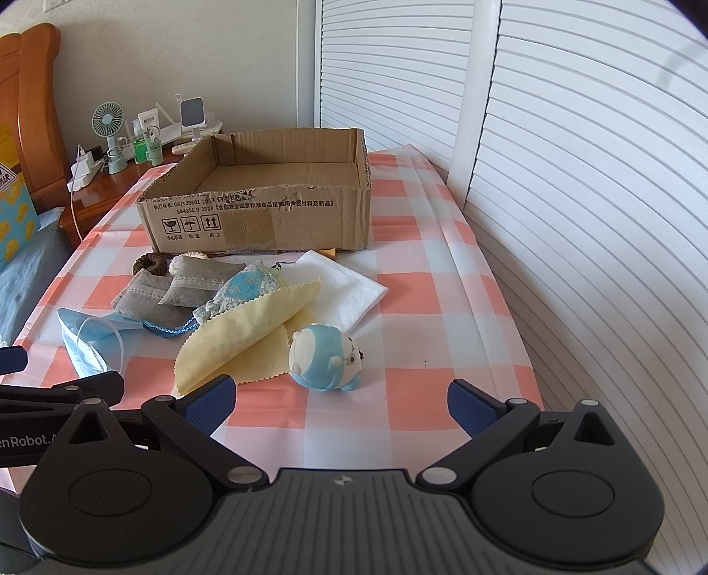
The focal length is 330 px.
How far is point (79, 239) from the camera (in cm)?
60.7
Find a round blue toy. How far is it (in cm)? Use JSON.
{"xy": [325, 358], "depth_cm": 21.1}
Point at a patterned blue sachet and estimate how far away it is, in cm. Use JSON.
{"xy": [244, 288], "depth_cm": 26.1}
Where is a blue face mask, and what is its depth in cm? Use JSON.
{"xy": [84, 341], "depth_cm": 20.7}
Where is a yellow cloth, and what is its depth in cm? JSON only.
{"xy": [248, 336], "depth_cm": 24.1}
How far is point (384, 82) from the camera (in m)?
0.629
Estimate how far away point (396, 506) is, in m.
0.049
